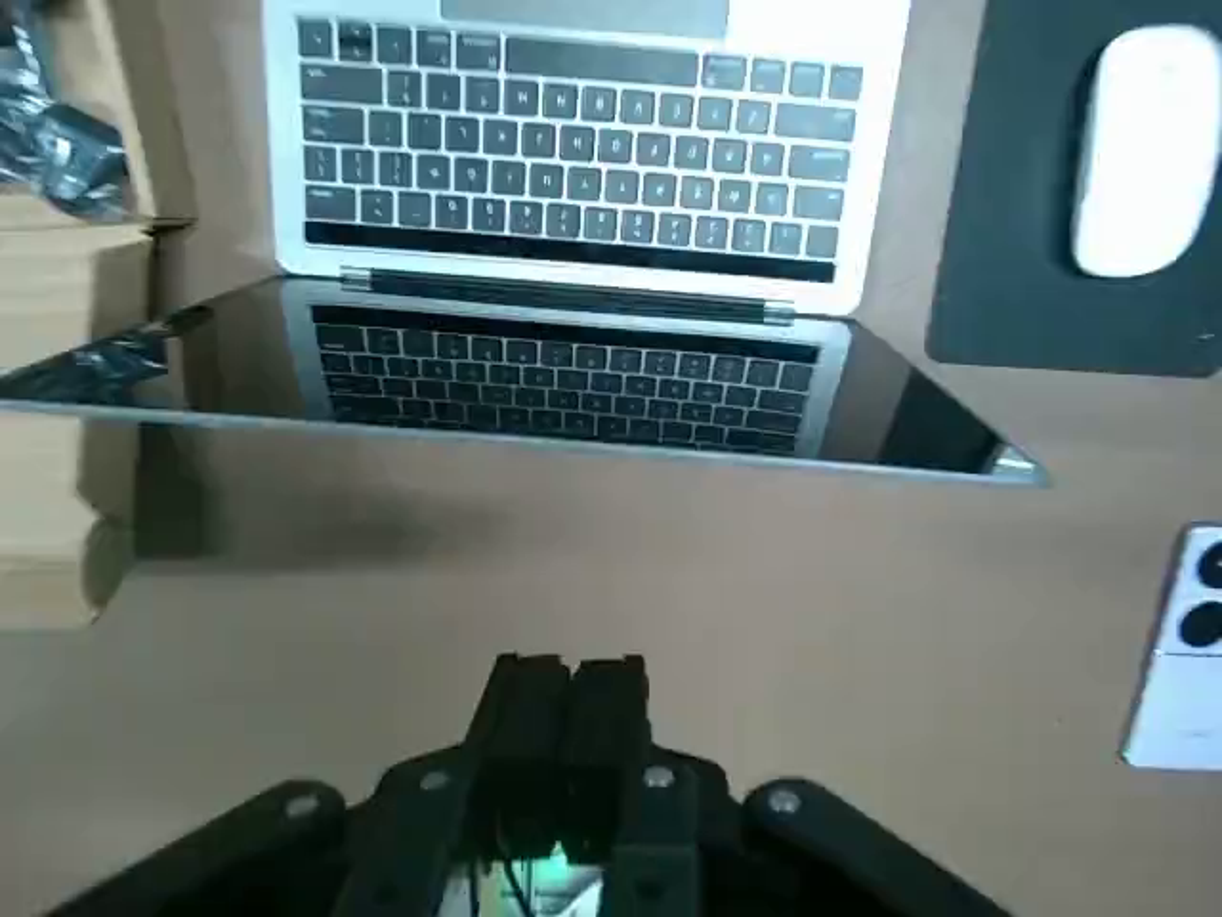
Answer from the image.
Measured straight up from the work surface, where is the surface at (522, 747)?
It's 30.6 centimetres up.

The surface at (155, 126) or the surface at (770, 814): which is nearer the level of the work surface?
It's the surface at (155, 126).

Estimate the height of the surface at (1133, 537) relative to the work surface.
Its height is 0.0 centimetres.

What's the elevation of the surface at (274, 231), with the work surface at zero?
Its height is 0.0 centimetres.

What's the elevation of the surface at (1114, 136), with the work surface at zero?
It's 2.2 centimetres up.

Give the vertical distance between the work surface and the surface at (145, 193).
It's 3.9 centimetres up.

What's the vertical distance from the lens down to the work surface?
It's 40.0 centimetres up.

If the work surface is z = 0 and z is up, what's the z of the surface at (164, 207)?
Its height is 2.9 centimetres.

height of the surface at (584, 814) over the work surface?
It's 30.9 centimetres up.

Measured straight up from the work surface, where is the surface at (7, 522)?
Its height is 9.1 centimetres.

